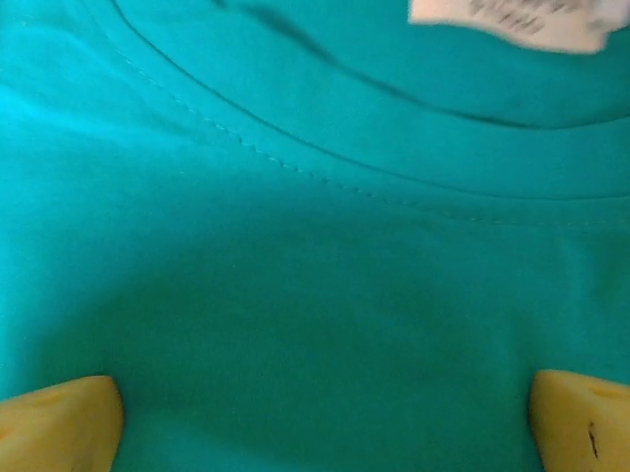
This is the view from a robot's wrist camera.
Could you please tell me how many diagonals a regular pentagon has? A regular pentagon has five diagonals.
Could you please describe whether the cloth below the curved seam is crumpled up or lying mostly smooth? It is lying mostly smooth, with only slight creases.
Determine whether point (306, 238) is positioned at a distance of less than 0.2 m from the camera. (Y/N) Y
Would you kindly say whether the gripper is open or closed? The gripper is open, with its two yellow fingers set well apart.
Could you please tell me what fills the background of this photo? The view is filled with smooth teal fabric that has a stitched, curved neckline.
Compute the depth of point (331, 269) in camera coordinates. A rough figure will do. Maybe 0.10 m.
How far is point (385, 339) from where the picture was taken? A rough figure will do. Somewhere near 0.10 m.
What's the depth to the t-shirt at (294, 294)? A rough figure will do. Around 0.10 m.
